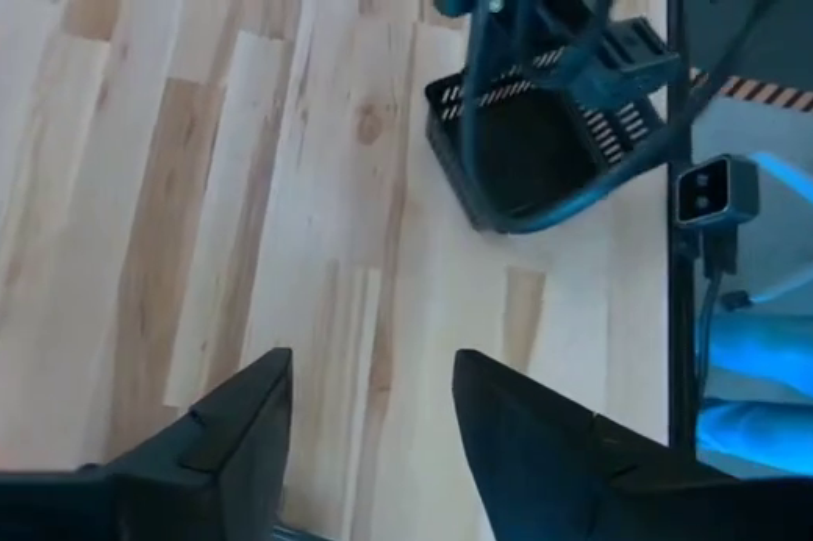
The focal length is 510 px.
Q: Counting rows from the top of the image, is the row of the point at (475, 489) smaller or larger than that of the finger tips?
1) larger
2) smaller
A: 1
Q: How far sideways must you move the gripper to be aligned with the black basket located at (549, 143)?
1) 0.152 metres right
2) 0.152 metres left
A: 1
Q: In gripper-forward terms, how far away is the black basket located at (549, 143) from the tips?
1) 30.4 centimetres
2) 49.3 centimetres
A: 1
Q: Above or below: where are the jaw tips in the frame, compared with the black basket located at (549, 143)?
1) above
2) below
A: 2
